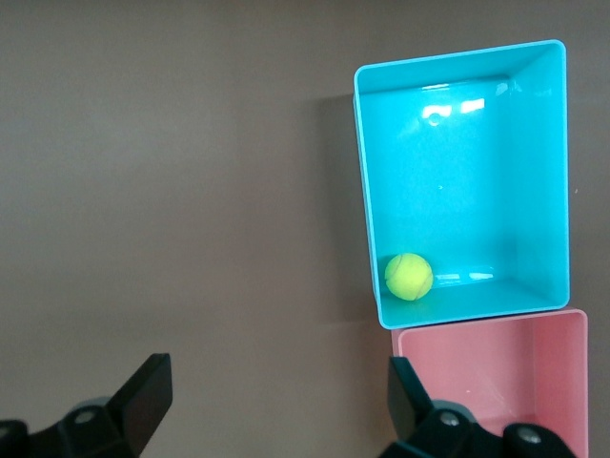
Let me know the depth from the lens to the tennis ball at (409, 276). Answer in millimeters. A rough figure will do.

Its depth is about 498 millimetres.

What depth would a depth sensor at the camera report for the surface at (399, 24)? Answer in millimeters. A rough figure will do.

The surface at (399, 24) sits about 502 millimetres away.

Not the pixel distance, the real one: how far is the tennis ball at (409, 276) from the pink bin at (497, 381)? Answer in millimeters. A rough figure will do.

Estimated: 249 millimetres.

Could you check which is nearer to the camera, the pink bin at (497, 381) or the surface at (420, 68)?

The surface at (420, 68) is the nearer one.

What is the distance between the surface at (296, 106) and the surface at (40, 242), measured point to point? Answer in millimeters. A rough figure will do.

Looks like 437 millimetres.

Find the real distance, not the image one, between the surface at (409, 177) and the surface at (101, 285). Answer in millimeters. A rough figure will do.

Roughly 492 millimetres.

